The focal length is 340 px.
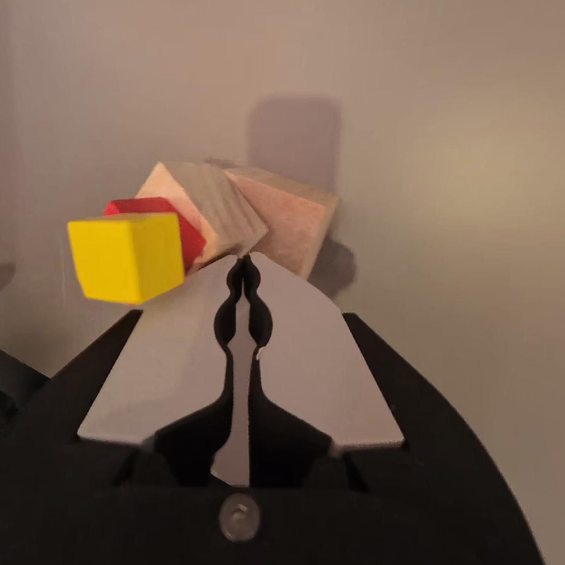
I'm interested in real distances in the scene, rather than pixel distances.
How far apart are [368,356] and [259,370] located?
0.027m

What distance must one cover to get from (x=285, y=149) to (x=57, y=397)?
0.546ft

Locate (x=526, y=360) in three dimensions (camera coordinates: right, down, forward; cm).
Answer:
(12.5, 4.1, 19.5)

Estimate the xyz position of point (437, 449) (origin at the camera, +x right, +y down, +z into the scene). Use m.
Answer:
(0.028, 0.031, 0.067)

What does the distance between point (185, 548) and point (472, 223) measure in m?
0.184

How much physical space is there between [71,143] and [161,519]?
258 millimetres

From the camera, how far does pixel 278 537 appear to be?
4.7cm

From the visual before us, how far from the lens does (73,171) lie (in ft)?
0.756

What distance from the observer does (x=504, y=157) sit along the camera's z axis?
0.169 metres

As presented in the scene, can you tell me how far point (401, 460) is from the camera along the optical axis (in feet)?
0.210

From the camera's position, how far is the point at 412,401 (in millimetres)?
75

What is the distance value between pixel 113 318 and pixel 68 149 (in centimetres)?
13.2

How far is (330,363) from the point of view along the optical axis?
82 millimetres

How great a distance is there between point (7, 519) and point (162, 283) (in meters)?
0.056

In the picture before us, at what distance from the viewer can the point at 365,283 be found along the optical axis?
0.204 metres

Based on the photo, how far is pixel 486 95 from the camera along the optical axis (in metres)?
0.163

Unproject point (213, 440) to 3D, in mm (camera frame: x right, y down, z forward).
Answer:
(-15, 33, 71)

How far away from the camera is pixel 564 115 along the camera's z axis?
159mm
